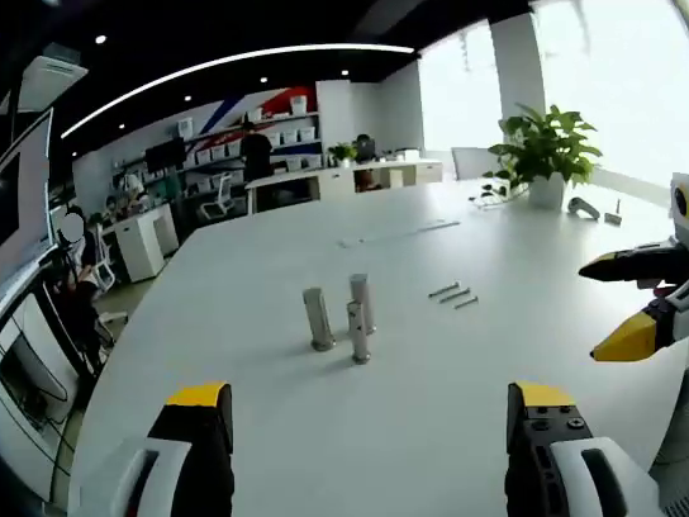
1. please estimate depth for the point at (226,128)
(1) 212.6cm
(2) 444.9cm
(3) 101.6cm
(2) 444.9cm
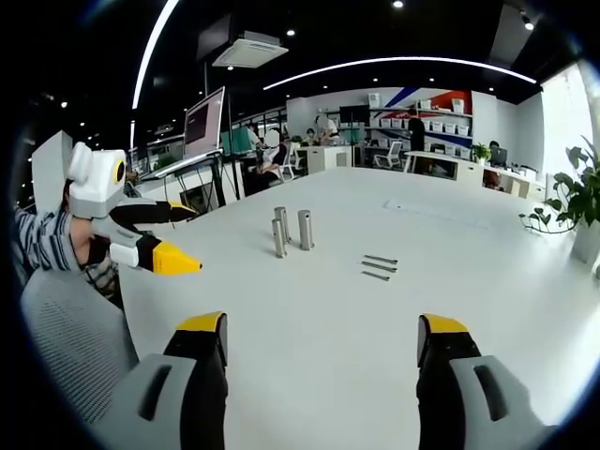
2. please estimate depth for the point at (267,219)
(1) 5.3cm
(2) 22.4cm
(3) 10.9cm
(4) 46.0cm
(4) 46.0cm
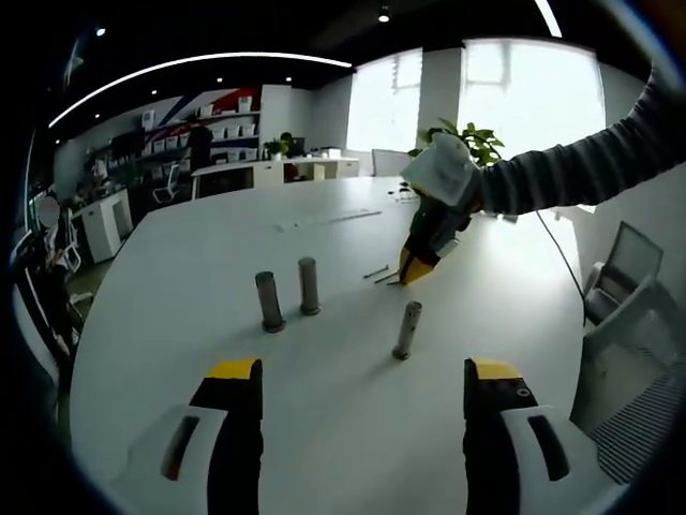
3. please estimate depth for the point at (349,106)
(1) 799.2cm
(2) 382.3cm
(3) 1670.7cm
(2) 382.3cm
